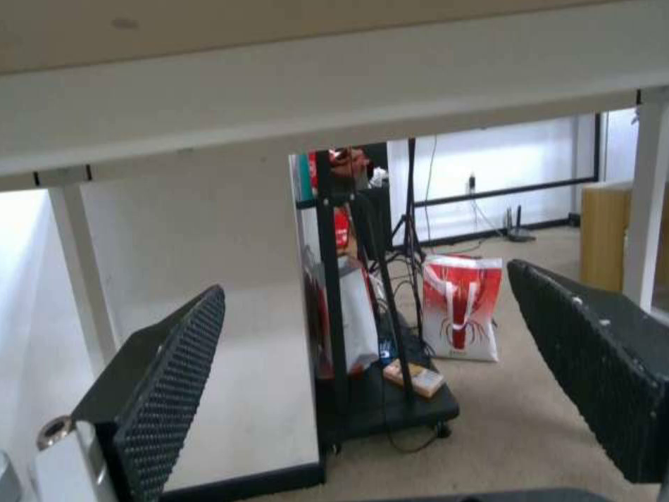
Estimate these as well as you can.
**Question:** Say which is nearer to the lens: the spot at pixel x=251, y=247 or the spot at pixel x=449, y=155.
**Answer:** The spot at pixel x=251, y=247.

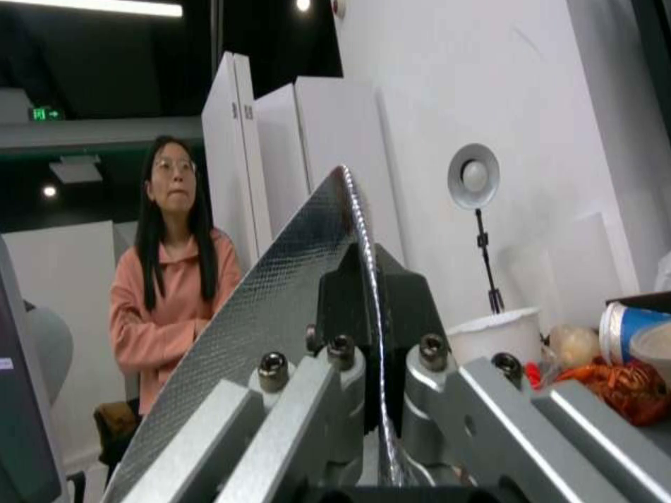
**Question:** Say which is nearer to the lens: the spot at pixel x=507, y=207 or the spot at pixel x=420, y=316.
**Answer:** The spot at pixel x=420, y=316.

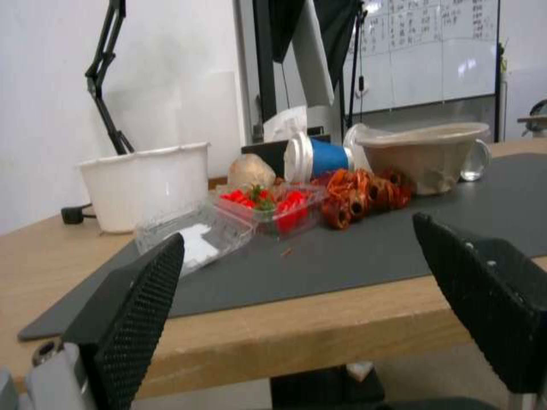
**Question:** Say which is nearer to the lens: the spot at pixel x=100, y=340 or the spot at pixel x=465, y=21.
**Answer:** The spot at pixel x=100, y=340.

